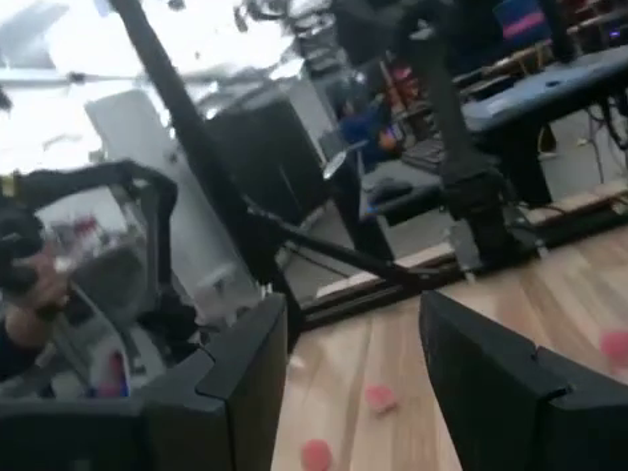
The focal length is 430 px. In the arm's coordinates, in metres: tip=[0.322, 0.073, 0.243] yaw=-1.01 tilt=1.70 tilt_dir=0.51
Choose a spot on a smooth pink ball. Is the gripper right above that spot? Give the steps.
Smooth pink ball: at (620, 343)
Spot straight below the gripper: below the image
Gap right in the image ≈ 0.194 m
Gap up in the image ≈ 0.256 m
Image right, in the arm's axes = (cos(yaw), sin(yaw)) = (cos(-1.01), sin(-1.01)) = (0.532, -0.847)
Image up, in the arm's axes = (-sin(yaw), cos(yaw)) = (0.847, 0.532)
Move = gap right × image right + gap up × image up = 0.194 × (0.532, -0.847) + 0.256 × (0.847, 0.532) = (0.320, -0.028) m
Target = tip + move = (0.322, 0.073) + (0.320, -0.028) = (0.642, 0.045) m
Length of the move = √(0.320² + (-0.028)²) = 0.321 m
Lined up (within 0.02 m)? 0.321 ≥ 0.02, so no
